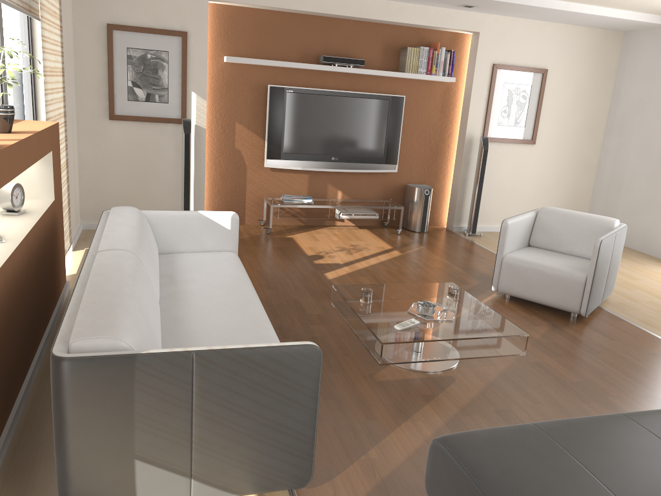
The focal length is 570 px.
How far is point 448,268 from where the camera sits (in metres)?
5.45

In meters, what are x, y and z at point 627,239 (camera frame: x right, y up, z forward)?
(3.60, 0.10, 6.95)

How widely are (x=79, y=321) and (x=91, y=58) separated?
4210 mm

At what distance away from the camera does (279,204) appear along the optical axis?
6.16 meters

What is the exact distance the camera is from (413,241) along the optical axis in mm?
6398

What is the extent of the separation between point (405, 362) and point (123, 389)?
160cm

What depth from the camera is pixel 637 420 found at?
7.67 feet

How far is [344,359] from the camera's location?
3437mm

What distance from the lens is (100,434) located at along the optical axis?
6.30ft

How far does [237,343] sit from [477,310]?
163 cm

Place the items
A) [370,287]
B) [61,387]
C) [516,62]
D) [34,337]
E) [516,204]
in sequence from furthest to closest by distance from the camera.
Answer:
[516,204] → [516,62] → [370,287] → [34,337] → [61,387]

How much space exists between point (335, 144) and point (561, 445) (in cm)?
484

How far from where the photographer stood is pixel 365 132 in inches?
258

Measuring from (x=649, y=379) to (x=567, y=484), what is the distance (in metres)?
1.97

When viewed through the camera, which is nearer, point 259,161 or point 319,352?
point 319,352

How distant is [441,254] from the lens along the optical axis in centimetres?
596

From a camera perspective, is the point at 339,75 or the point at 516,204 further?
the point at 516,204

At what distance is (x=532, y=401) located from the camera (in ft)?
10.2

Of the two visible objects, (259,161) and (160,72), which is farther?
(259,161)

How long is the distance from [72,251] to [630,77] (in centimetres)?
651

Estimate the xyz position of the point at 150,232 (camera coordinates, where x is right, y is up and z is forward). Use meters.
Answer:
(-1.16, 0.10, 3.67)

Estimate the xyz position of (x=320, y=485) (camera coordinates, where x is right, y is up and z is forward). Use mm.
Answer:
(-41, -965, 2321)

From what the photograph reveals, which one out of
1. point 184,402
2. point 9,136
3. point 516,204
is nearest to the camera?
point 184,402
